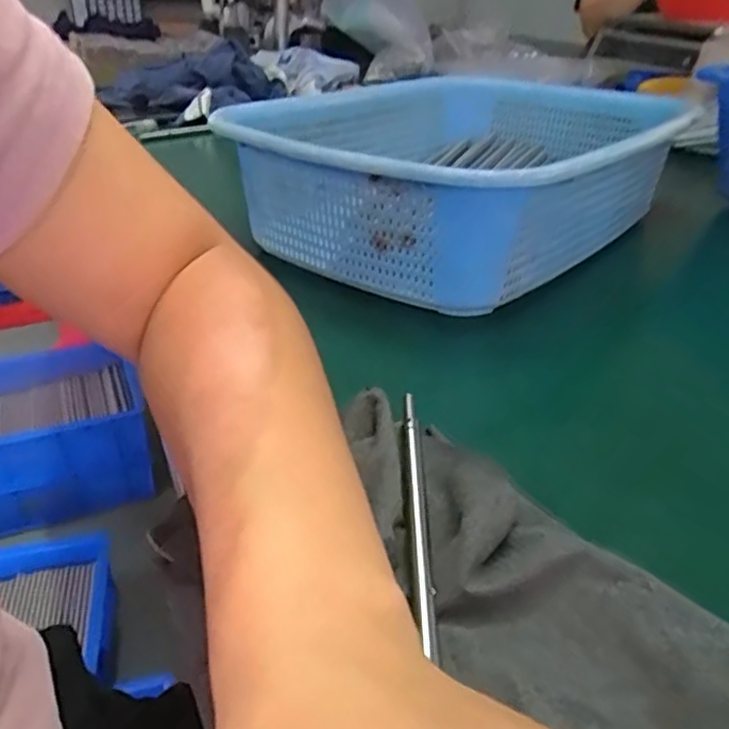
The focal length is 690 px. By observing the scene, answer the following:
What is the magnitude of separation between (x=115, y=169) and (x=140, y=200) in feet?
0.046

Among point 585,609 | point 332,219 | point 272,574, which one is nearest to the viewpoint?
point 272,574

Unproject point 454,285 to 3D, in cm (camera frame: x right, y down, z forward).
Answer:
(5.0, -4.4, 38.3)

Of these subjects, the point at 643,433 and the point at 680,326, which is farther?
the point at 643,433

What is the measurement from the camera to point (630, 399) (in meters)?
0.789

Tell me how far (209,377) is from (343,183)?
0.589 feet

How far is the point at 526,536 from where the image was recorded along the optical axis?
0.233 metres

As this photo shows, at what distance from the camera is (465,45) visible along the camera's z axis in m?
1.051

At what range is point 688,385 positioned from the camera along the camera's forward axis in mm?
706

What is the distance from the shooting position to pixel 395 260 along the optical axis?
0.389 m

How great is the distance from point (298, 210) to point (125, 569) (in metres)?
0.834

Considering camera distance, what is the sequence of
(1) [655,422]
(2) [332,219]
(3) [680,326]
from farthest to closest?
1. (1) [655,422]
2. (3) [680,326]
3. (2) [332,219]

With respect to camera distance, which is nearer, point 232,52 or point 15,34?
point 15,34

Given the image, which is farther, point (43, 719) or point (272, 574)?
point (43, 719)

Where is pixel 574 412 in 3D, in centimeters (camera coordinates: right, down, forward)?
(26.1, 6.0, 86.1)

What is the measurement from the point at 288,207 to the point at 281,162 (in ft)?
0.105

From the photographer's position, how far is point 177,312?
25.8 cm

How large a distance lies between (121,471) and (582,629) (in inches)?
44.83

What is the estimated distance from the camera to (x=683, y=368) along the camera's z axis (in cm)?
70.5

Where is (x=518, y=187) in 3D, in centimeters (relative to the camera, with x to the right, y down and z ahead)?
(7.4, -8.5, 33.2)

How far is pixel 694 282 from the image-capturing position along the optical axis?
663mm

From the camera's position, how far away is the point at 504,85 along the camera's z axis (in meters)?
0.610

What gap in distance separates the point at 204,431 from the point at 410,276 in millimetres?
205
